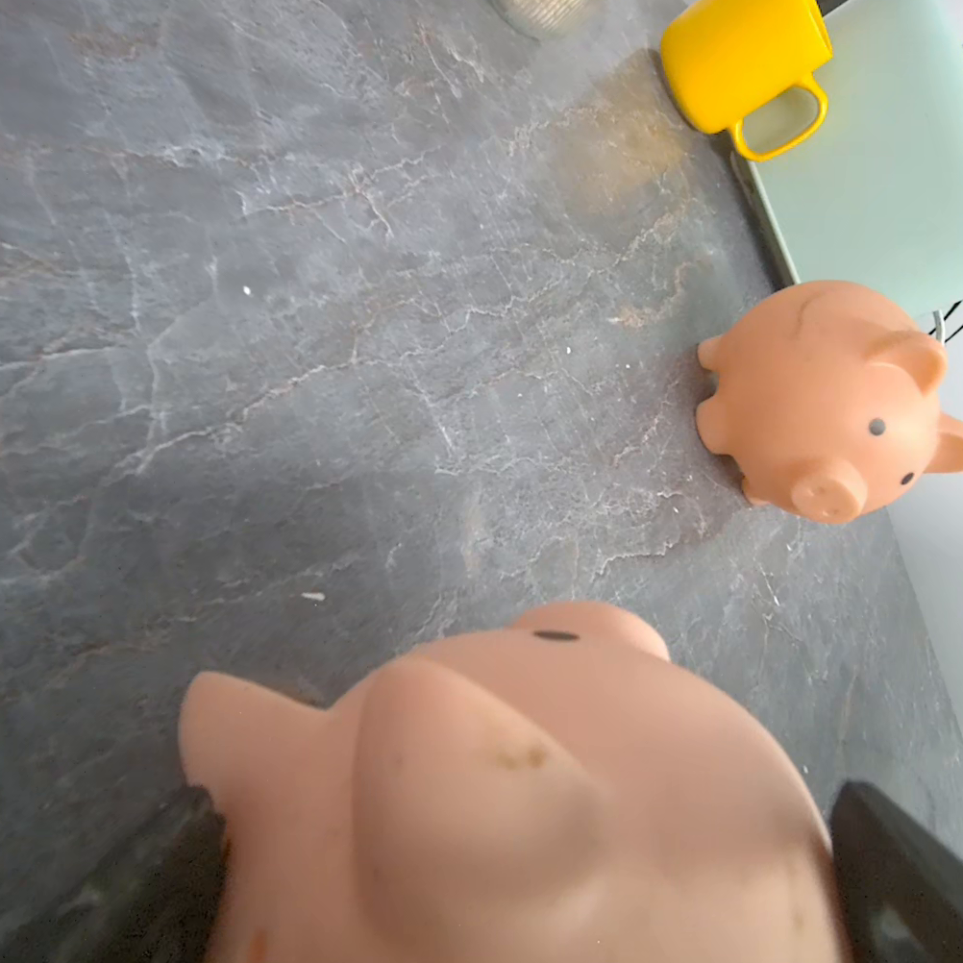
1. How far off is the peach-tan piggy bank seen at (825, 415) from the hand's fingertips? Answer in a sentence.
I estimate 24 centimetres.
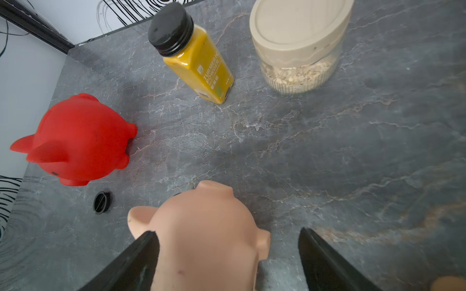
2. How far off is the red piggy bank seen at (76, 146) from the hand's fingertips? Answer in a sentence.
I estimate 23 centimetres.
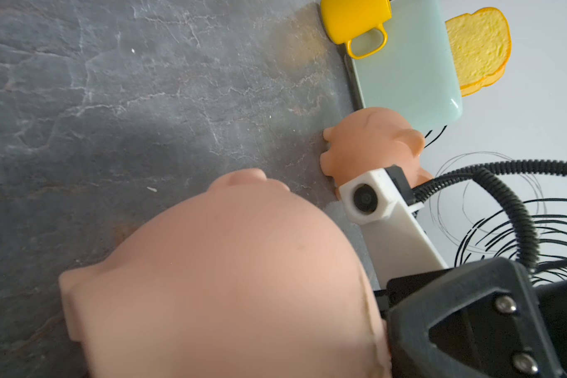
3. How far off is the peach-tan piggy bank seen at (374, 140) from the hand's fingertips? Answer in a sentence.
I estimate 26 centimetres.
